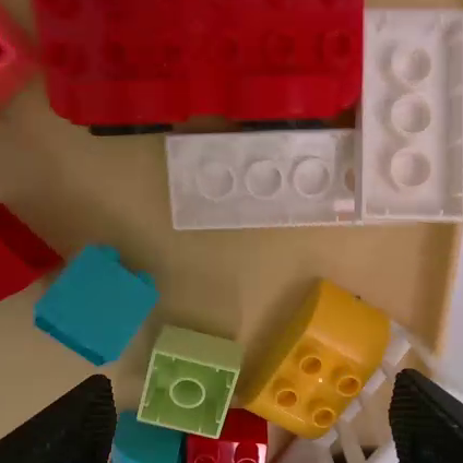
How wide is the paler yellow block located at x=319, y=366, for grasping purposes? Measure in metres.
0.034 metres
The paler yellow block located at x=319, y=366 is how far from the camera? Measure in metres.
0.155 metres
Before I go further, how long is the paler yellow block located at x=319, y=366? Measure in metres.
0.057 metres
